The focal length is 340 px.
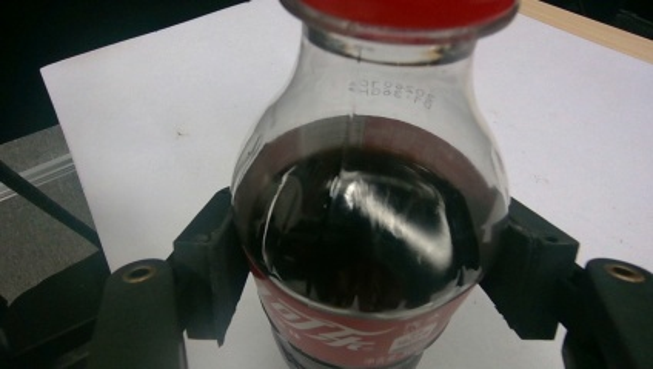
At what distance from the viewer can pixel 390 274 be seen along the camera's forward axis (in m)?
0.06

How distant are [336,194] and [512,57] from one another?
356mm

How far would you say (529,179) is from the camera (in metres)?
0.24

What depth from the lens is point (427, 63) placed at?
0.174ft

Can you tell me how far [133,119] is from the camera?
11.42 inches

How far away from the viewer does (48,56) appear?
21.03 inches

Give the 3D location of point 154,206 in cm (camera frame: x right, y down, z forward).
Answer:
(-11.9, 1.5, 23.3)

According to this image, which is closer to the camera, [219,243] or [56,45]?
[219,243]

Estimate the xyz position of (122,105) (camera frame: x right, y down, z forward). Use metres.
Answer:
(-0.184, -0.073, 0.302)

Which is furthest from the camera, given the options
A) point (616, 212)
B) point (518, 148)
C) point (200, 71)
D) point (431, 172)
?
point (200, 71)

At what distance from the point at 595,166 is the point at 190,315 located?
290 millimetres

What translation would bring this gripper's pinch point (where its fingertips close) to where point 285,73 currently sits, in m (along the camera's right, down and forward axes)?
(-0.048, -0.118, 0.215)

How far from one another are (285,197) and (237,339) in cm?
14.2

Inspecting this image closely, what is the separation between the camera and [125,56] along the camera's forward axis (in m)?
0.35

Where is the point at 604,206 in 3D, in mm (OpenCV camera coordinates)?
(188, 14, 223)

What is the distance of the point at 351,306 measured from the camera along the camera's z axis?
0.07 m

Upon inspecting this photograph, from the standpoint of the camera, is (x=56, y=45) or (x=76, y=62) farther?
(x=56, y=45)

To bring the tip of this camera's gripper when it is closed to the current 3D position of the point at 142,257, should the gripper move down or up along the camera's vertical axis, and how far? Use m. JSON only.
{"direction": "down", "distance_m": 0.037}

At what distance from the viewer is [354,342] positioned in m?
0.07

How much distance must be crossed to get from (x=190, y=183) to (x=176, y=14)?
1.399 feet

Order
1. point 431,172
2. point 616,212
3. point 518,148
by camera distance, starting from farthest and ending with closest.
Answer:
point 518,148, point 616,212, point 431,172

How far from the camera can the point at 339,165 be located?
2.52 inches

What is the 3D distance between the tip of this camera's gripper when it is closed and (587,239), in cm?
18.5

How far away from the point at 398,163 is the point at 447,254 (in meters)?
0.02

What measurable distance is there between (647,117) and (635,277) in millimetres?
311

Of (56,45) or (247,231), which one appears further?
(56,45)

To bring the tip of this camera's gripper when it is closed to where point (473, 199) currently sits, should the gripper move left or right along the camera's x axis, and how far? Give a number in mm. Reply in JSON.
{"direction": "right", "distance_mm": 23}
